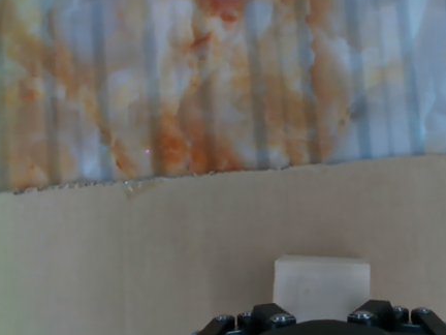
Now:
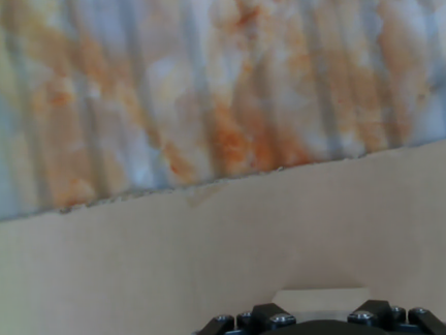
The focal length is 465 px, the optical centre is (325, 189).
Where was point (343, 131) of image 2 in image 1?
[271, 145]
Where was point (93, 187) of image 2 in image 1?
[46, 174]
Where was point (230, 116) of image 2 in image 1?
[175, 123]
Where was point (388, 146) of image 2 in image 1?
[309, 161]
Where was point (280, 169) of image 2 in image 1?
[211, 172]
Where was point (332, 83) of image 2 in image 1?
[267, 103]
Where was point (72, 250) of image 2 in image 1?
[20, 227]
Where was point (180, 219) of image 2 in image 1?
[118, 208]
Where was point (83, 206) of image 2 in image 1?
[34, 189]
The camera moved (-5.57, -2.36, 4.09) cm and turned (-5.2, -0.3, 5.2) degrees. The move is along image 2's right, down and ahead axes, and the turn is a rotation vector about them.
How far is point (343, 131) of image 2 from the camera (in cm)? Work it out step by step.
In image 1: (271, 145)
Lens distortion: small
Without the rotation = (271, 145) rotated by (5.2, 0.3, -5.2) degrees = (267, 107)
Shift in x = 267 - 343 = -76 px
Pixels from centre = 267 - 325 = -58 px
Depth = (focal length * move right - pixels from centre * move ahead) / shift = (465 * (-5.57) - (-58) * 4.09) / (-76) = (-2590.05 - (-237.22)) / (-76) = -2352.83 / (-76) = 31.0 cm
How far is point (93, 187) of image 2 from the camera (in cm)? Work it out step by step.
In image 1: (46, 174)
Lens distortion: small
Without the rotation = (46, 174) rotated by (5.2, 0.3, -5.2) degrees = (46, 157)
Shift in x = 46 - 93 = -47 px
Pixels from centre = 46 - 325 = -279 px
Depth = (focal length * move right - pixels from centre * move ahead) / shift = (465 * (-5.57) - (-279) * 4.09) / (-47) = (-2590.05 - (-1141.11)) / (-47) = -1448.94 / (-47) = 30.8 cm
